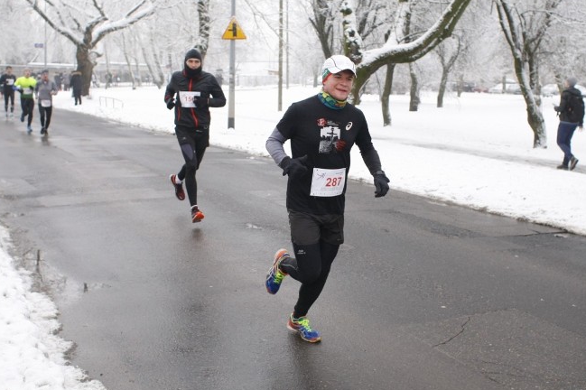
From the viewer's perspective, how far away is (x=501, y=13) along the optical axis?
771 inches

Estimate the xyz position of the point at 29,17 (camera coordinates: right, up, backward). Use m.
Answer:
(-27.14, 18.30, -67.09)

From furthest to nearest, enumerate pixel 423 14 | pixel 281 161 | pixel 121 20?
pixel 121 20
pixel 423 14
pixel 281 161

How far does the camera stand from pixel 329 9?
25.2m

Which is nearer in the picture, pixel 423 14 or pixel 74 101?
pixel 423 14

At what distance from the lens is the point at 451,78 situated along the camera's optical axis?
188 feet

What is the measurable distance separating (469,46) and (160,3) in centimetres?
1630

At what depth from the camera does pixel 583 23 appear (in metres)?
12.7

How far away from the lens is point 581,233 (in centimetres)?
818

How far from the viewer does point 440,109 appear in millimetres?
46263

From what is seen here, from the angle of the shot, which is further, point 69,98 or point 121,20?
point 69,98

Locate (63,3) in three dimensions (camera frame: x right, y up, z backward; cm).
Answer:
(-1271, 1065, -3603)

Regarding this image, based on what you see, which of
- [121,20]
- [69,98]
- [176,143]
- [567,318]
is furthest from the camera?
[69,98]

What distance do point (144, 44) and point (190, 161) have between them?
197ft

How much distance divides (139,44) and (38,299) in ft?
204

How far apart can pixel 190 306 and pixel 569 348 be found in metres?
2.88

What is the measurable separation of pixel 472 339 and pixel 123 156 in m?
11.1

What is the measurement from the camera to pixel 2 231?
7.38 m

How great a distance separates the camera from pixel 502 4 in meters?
18.4

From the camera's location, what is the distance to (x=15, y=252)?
6.60 m

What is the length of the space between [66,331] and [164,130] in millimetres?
17049

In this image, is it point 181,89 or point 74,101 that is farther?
point 74,101

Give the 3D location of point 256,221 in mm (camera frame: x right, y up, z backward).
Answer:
(-463, -342, -8300)
